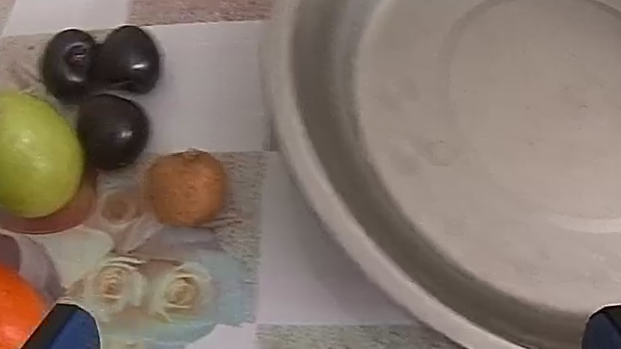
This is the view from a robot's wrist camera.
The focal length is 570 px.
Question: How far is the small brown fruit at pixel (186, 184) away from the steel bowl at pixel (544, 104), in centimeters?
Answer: 13.4cm

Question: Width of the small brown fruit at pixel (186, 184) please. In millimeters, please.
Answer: 26mm

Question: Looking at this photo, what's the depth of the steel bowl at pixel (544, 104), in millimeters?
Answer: 209mm

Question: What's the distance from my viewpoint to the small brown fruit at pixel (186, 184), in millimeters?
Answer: 170mm

